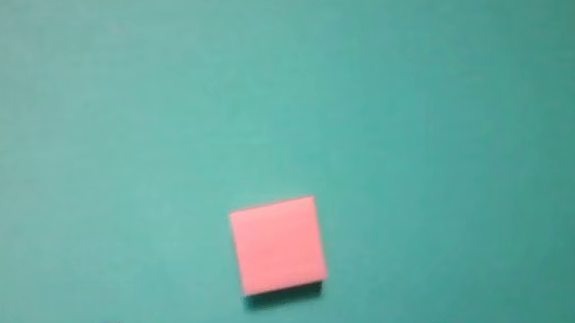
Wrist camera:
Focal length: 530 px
<question>What's the lone cube's width?</question>
<answer>30 millimetres</answer>
<question>What's the depth to the lone cube?</question>
<answer>185 millimetres</answer>
